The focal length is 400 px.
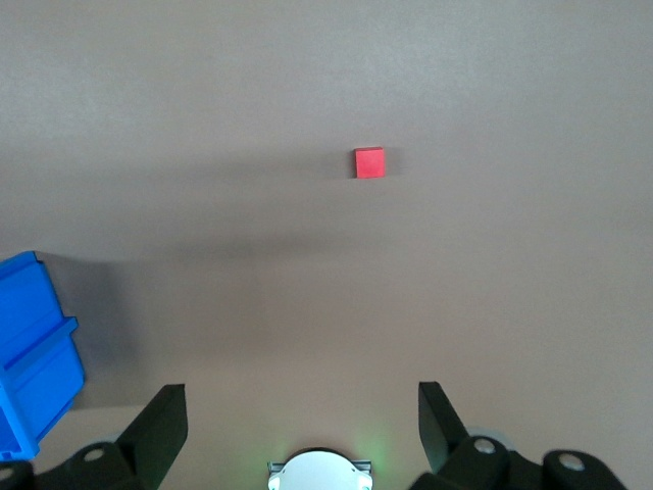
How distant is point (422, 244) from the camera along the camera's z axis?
56.9 cm

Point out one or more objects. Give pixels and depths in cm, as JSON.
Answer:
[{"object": "red cube", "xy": [369, 162], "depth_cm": 50.2}, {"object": "bin", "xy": [36, 357], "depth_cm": 54.1}]

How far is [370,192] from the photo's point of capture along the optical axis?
54.7 cm

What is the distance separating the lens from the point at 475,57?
0.486 meters

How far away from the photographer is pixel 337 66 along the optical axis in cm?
49.5

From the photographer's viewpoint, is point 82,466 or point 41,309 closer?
point 82,466

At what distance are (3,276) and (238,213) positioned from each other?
31.9cm

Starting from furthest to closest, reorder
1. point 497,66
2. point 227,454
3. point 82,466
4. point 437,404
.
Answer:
point 227,454 → point 497,66 → point 437,404 → point 82,466

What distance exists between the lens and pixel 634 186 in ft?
1.741

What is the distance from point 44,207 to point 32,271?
0.094m

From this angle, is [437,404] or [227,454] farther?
[227,454]

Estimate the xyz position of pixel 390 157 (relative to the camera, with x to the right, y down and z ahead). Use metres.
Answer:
(0.082, -0.119, 0.530)

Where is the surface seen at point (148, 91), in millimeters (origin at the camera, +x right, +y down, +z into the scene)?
(-235, -202, 510)

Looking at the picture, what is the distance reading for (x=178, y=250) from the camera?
1.913 feet

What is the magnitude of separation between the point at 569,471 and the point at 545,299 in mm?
569

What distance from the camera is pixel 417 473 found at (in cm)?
71.3

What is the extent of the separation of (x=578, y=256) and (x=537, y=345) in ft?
0.504

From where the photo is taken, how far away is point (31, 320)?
55.5 cm
